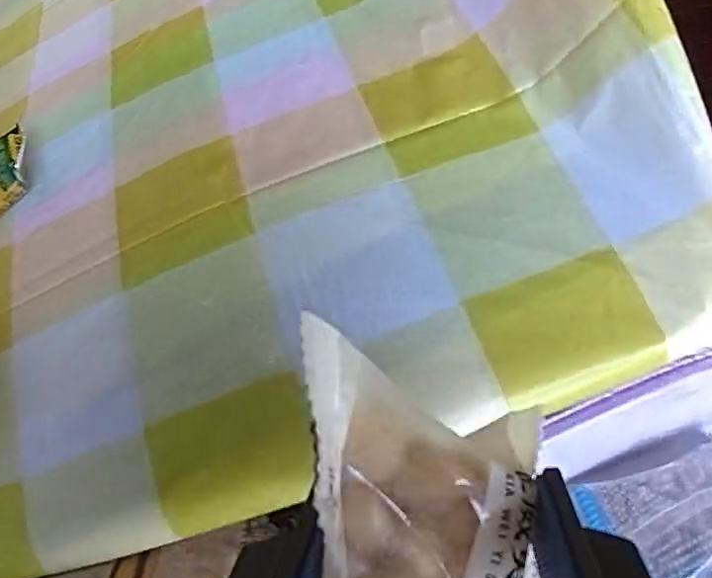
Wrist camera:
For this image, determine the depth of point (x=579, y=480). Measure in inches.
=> Its depth is about 10.9 in.
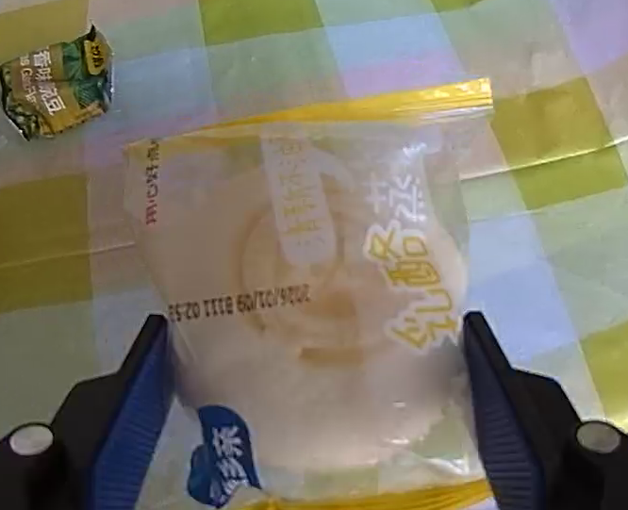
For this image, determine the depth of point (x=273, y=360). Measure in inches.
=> Its depth is about 4.1 in.
